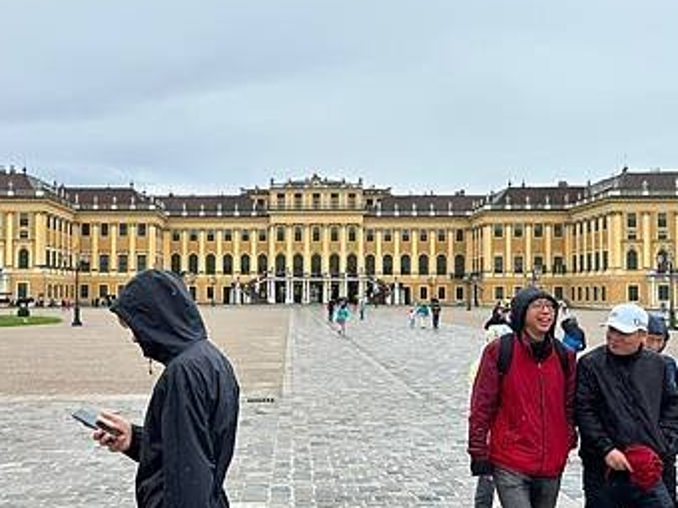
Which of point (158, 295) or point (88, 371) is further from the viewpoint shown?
point (88, 371)

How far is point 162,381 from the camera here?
9.38 ft

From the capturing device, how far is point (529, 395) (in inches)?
188

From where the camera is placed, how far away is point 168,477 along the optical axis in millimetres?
2758

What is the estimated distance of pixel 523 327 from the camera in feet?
15.7

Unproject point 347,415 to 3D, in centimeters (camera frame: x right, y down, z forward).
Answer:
(12, 231, 1318)

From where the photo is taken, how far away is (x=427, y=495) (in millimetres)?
8116

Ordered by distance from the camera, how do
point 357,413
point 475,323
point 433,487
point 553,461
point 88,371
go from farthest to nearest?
point 475,323, point 88,371, point 357,413, point 433,487, point 553,461

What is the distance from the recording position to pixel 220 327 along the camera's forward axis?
1718 inches

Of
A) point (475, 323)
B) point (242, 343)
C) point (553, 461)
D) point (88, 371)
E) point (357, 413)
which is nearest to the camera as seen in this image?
point (553, 461)

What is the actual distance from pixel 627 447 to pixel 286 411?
30.1ft

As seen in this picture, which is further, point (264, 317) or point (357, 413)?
point (264, 317)

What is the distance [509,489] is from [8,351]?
918 inches

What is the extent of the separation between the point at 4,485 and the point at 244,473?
7.33ft

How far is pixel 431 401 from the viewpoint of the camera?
1495 cm

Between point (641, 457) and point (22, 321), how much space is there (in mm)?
46730

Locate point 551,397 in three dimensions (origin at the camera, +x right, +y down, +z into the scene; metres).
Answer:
(1.07, 0.73, 4.78)

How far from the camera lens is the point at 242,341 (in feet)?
104

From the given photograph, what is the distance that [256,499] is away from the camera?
7853mm

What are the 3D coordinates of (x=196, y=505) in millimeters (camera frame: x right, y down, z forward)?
(-429, 756, 2738)

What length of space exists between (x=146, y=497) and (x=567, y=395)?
263 centimetres

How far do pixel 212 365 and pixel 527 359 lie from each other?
2.35 meters

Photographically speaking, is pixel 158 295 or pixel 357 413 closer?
pixel 158 295
